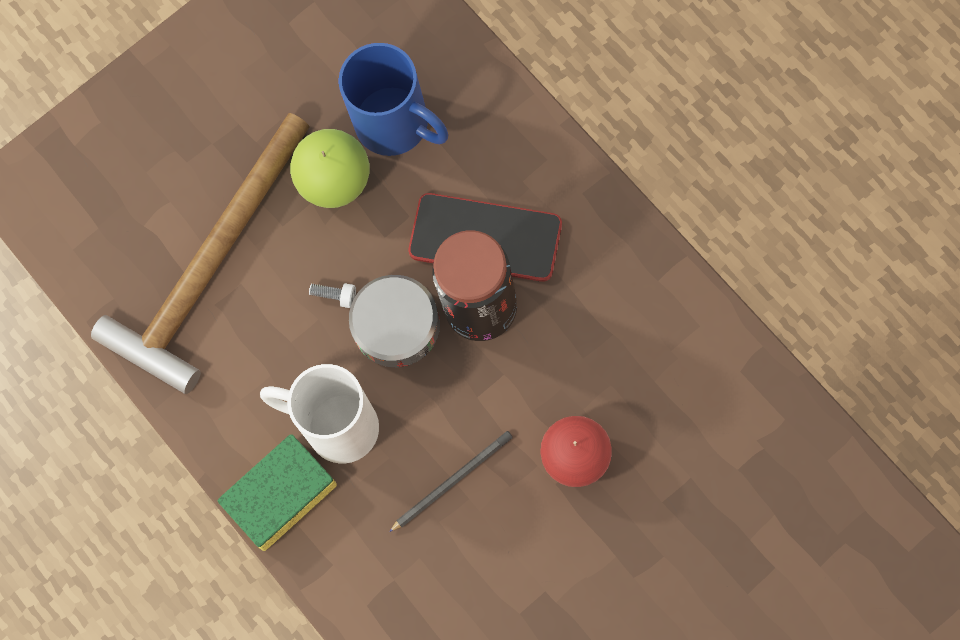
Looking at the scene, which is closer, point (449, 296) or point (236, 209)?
point (449, 296)

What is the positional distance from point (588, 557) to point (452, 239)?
0.324 meters

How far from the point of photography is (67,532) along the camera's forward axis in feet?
8.387

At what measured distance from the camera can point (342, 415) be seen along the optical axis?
1.822 meters

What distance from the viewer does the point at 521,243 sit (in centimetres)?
185.0

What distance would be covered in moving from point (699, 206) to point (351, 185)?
0.889 metres

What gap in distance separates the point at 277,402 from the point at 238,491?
0.091 m

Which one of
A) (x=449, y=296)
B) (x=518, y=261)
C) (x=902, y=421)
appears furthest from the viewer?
(x=902, y=421)

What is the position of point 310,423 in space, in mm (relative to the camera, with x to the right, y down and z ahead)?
(-162, 99, 1820)

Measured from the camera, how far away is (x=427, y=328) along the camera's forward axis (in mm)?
1807

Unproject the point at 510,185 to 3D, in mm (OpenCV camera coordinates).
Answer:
(30, -132, 1876)

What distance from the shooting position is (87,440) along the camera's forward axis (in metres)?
2.589

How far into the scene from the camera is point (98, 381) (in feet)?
8.562

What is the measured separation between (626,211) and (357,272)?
0.883 feet

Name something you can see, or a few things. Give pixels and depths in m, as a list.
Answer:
- mug [329,412]: 1.824 m
- bolt [335,293]: 1.843 m

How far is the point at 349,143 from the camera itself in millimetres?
1834

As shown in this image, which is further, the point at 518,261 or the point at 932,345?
the point at 932,345

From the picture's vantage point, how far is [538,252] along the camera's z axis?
1.847 meters
